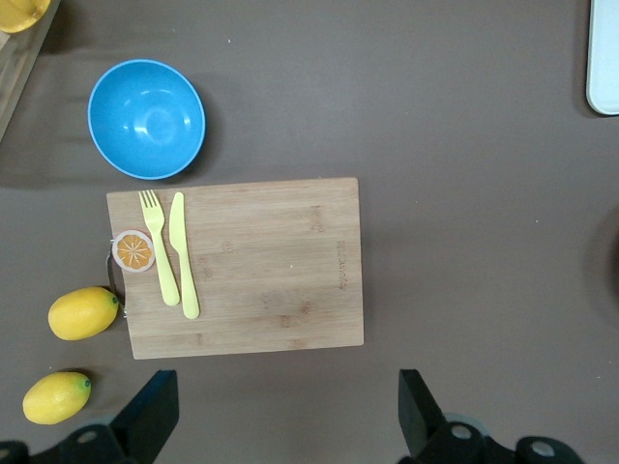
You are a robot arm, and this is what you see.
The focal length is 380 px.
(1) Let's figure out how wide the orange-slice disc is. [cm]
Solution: about 5.4 cm
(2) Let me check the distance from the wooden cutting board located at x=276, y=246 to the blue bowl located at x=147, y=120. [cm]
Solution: about 22.7 cm
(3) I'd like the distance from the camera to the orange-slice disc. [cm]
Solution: about 49.5 cm
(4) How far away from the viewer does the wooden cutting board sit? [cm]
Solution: about 50.5 cm
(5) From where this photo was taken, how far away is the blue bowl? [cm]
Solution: about 46.6 cm
